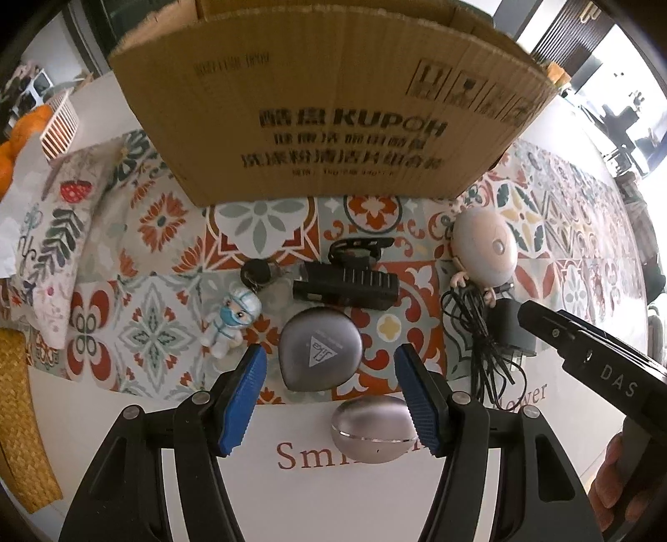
<question>Does a 1 in opening suffice to grasp the grey rounded-triangle case at 319,355 across its width? Return a boolean.</question>
<answer>false</answer>
<question>Which one is deeper in the image, the open cardboard box or the small masked figurine?</question>
<answer>the small masked figurine</answer>
<question>closer to camera: the key fob or the silver egg-shaped case at 373,430?</question>
<answer>the silver egg-shaped case</answer>
